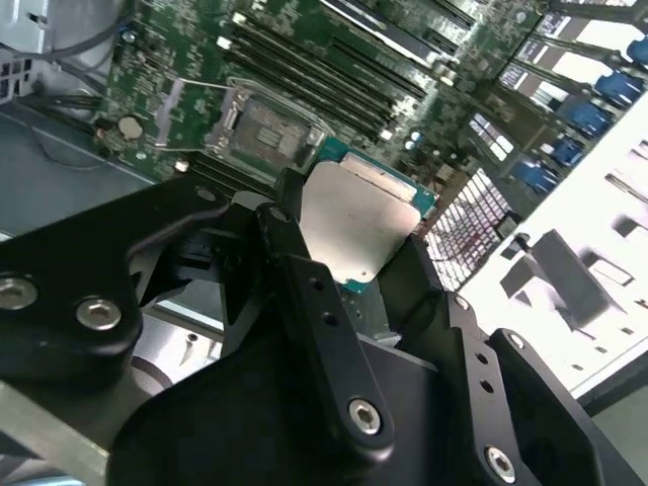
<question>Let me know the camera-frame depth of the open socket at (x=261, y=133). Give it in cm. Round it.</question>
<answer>~36 cm</answer>
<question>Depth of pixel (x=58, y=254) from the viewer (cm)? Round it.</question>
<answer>~7 cm</answer>
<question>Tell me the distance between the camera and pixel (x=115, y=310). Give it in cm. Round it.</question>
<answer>~6 cm</answer>
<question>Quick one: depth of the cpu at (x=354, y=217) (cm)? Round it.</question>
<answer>~15 cm</answer>
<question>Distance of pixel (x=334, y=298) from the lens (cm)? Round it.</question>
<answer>~9 cm</answer>
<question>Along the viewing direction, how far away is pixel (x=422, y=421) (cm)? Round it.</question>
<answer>~8 cm</answer>
